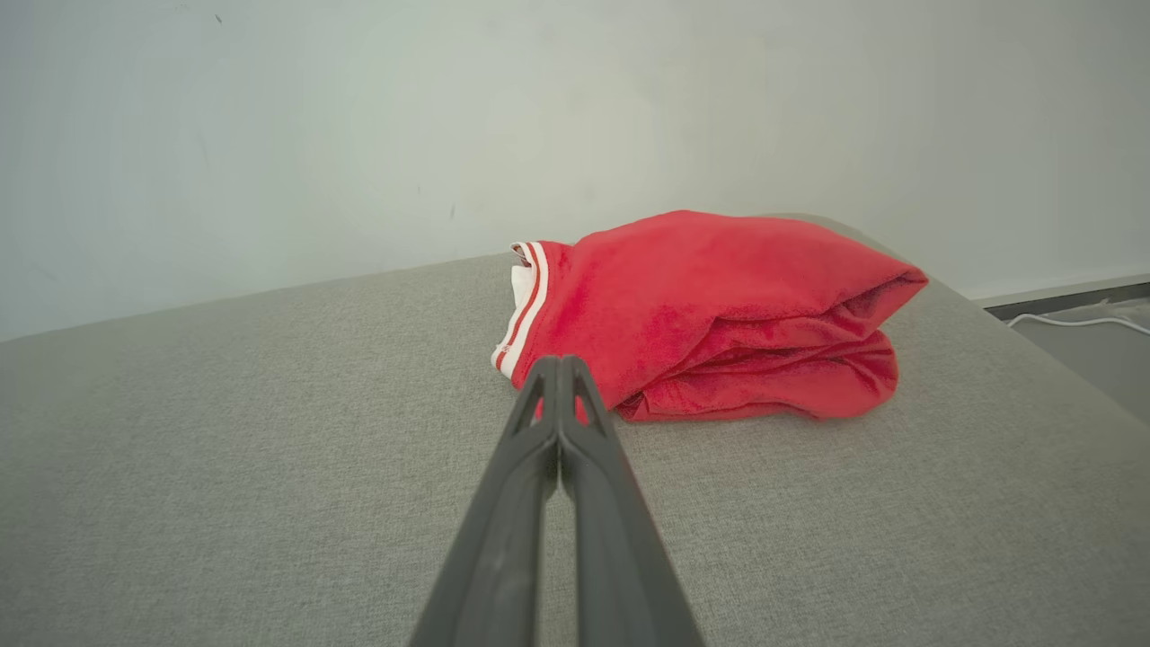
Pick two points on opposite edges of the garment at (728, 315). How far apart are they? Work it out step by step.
Physical size ≈ 19.6 cm
Endpoints: (513, 315), (889, 315)
Size in pixels = 889 - 513 = 376 px
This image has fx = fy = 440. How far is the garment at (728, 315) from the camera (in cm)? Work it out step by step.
Depth = focal length * physical size / size in pixels = 440 * 19.6 / 376 = 22.9 cm
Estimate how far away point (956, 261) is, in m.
0.701
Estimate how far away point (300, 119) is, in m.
0.488
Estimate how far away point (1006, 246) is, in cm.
69.6
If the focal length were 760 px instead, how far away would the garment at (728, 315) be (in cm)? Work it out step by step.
Depth = focal length * physical size / size in pixels = 760 * 19.6 / 376 = 39.6 cm
